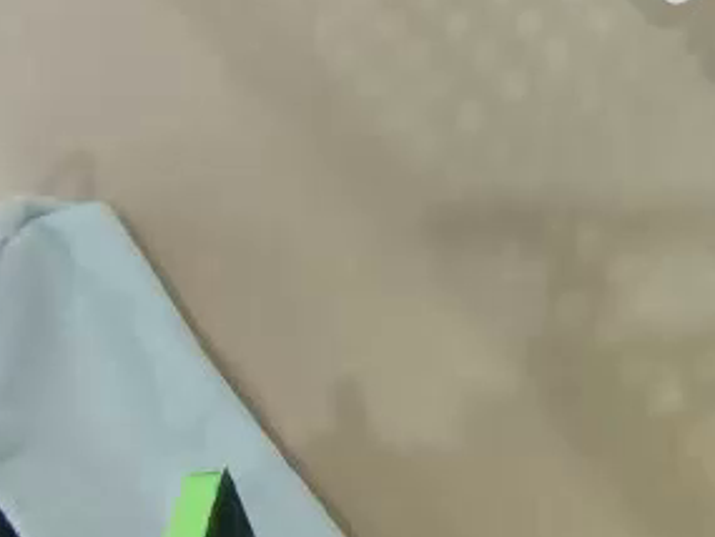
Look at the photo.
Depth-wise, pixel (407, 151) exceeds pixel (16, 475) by 4.9 centimeters.
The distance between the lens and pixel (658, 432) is 23.3 centimeters.
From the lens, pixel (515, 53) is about 24.5 centimeters away.
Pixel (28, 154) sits 28.3 centimeters from the camera.
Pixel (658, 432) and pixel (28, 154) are 21.0 centimeters apart.
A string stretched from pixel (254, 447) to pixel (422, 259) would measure 7.1 centimeters.
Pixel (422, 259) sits 25.0 centimeters from the camera.
